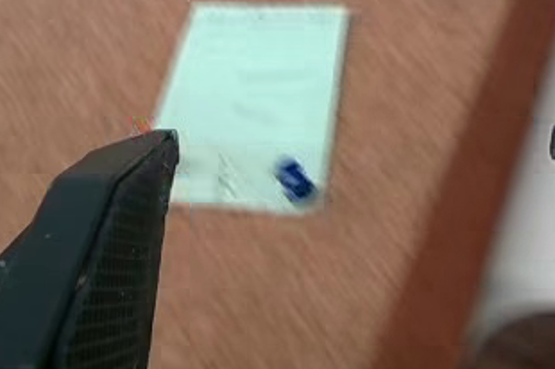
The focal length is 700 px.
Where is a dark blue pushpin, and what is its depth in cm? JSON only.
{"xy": [298, 187], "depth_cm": 18.1}
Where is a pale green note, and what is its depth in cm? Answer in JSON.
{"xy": [251, 95], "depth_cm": 20.5}
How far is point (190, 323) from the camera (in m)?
0.160
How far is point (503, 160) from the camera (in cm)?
18.3
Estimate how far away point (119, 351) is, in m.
0.075
